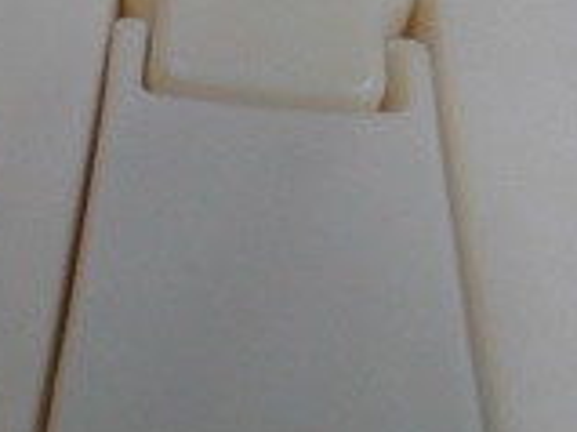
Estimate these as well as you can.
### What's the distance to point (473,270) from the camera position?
60 millimetres

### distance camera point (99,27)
67 millimetres

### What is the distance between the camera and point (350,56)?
68 millimetres

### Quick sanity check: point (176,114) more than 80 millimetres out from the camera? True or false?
false

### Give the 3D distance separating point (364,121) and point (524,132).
13 millimetres

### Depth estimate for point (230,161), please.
61 millimetres

